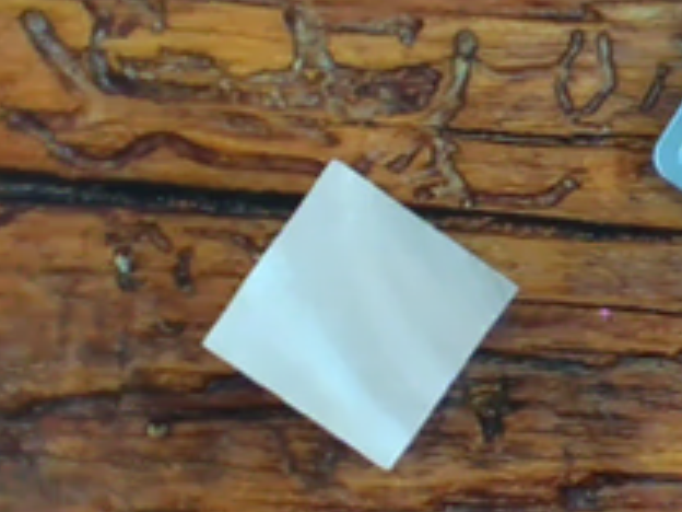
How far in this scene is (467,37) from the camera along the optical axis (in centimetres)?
44.7

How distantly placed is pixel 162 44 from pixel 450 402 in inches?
5.38

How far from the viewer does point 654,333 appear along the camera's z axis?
43.5 cm

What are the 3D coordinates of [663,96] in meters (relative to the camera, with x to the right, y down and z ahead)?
(0.096, -0.048, 0.439)

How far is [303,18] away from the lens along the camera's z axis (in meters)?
0.45

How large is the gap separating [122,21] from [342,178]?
10.8 cm

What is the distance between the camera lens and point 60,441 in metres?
0.45

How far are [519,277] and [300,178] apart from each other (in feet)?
0.24

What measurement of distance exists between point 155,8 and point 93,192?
0.189ft

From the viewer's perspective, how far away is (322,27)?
45.1 cm

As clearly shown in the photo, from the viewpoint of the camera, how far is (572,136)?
44.1 centimetres

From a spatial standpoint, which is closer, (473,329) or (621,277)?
(473,329)

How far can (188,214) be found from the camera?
453mm

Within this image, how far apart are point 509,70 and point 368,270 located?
94 mm

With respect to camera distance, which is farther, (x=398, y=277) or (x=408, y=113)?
(x=408, y=113)

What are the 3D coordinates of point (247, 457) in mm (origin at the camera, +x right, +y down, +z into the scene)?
(-28, 60, 447)

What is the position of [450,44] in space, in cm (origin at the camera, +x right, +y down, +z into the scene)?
(3.3, -6.3, 44.7)

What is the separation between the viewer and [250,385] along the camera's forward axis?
0.45 m

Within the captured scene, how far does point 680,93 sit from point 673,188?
0.094ft

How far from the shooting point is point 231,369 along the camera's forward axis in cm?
45.0
